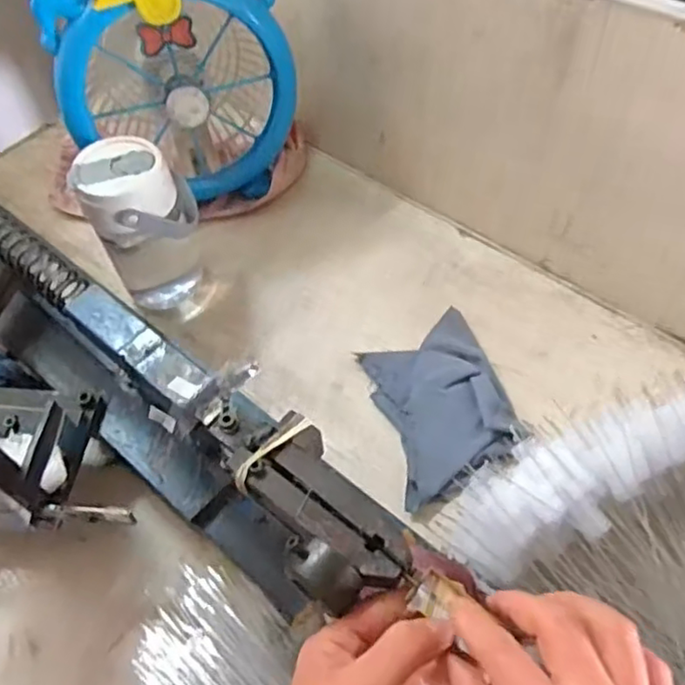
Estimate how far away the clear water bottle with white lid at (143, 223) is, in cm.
60.6
